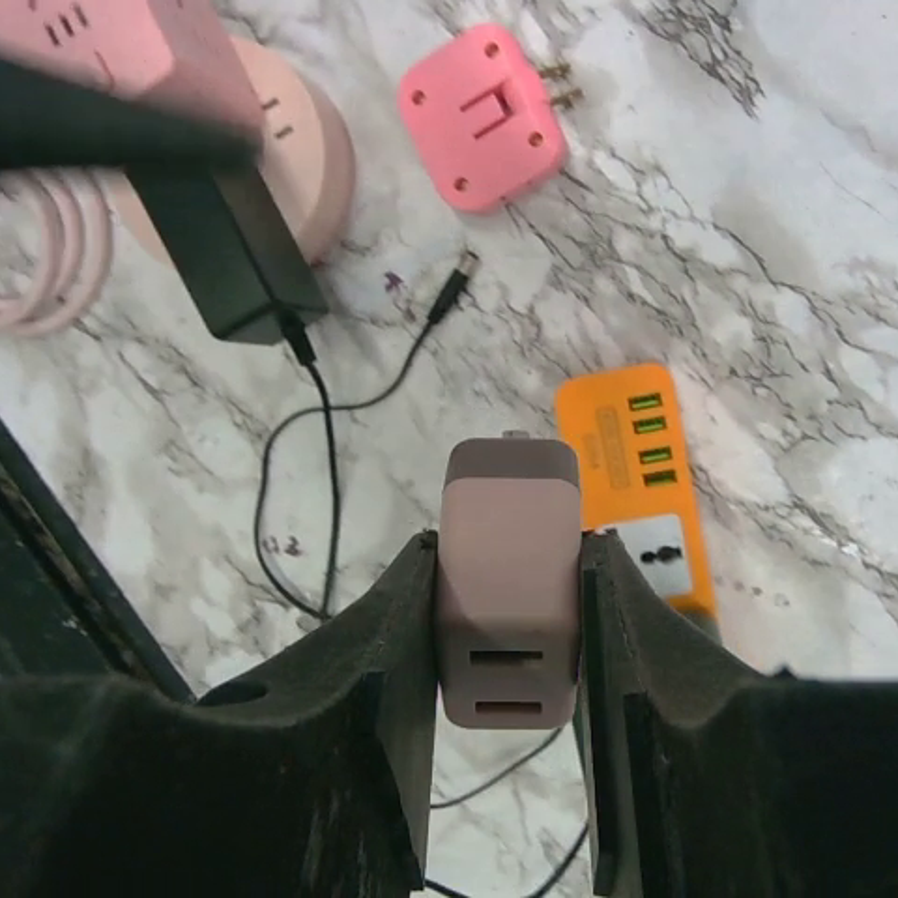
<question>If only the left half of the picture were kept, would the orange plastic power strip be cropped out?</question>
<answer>Yes.</answer>
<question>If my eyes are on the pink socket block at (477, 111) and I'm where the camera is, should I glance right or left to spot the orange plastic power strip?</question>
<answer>Right.</answer>
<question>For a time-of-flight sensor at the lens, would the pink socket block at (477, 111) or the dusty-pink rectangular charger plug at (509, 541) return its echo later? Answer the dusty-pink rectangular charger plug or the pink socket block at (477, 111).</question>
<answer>The pink socket block.</answer>
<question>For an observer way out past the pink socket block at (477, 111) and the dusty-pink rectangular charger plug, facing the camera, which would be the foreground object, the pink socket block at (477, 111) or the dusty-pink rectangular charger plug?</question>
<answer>The pink socket block.</answer>
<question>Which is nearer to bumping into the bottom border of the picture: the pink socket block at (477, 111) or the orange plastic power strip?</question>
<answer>The orange plastic power strip.</answer>
